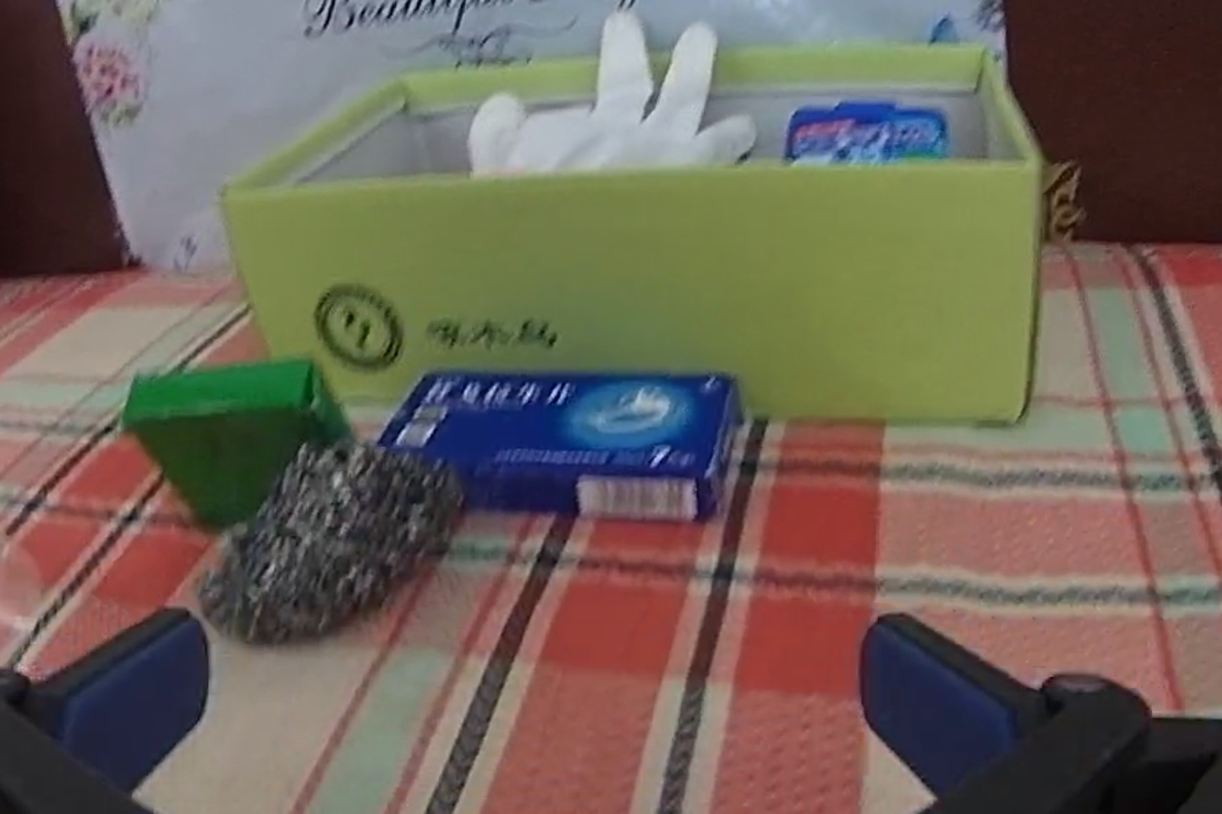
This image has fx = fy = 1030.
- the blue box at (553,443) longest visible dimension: 10.8 centimeters.
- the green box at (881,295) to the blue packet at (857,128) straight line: 5.7 centimeters.
